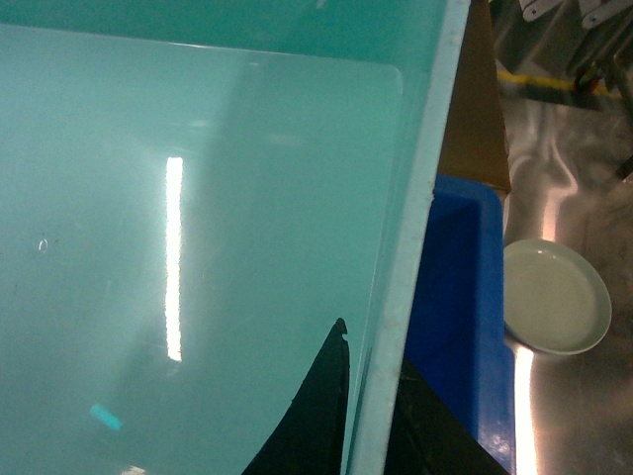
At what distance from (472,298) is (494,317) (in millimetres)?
20

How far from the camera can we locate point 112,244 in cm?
16.9

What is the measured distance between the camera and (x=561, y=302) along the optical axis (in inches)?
25.51

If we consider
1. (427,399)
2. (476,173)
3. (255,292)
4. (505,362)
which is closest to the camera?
(427,399)

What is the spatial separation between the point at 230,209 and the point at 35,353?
99 millimetres

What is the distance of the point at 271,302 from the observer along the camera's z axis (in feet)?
0.522

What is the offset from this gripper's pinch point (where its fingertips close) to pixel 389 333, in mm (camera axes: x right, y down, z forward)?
(4, -6, -27)

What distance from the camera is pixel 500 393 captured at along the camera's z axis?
21.2 centimetres

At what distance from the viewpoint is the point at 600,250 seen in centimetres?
71.5

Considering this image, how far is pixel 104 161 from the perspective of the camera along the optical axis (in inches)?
7.11

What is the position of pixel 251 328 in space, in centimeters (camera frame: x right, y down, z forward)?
(-2.8, 3.3, 15.7)

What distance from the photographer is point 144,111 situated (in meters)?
0.183

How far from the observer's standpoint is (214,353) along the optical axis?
0.155 metres

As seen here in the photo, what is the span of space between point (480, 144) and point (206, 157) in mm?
493

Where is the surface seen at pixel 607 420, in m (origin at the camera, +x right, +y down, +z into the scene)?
(0.409, 0.250, 0.563)

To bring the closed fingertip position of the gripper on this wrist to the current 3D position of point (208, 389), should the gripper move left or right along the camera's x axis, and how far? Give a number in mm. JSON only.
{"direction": "left", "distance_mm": 53}

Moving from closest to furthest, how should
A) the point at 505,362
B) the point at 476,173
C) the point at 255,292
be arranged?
1. the point at 255,292
2. the point at 505,362
3. the point at 476,173

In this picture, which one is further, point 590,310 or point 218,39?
point 590,310

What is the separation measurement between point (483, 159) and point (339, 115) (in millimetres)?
443

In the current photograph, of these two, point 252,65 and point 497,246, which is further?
point 497,246

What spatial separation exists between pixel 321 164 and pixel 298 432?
4.81 inches

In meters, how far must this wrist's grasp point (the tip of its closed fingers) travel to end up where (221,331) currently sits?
0.076

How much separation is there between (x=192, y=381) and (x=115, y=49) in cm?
16.0

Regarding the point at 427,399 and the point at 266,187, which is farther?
the point at 266,187

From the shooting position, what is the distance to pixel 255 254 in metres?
0.162

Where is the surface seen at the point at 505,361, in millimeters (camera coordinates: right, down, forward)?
(103, 65, 221)

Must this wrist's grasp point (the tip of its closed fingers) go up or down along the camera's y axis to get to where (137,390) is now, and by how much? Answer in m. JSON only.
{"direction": "down", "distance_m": 0.033}
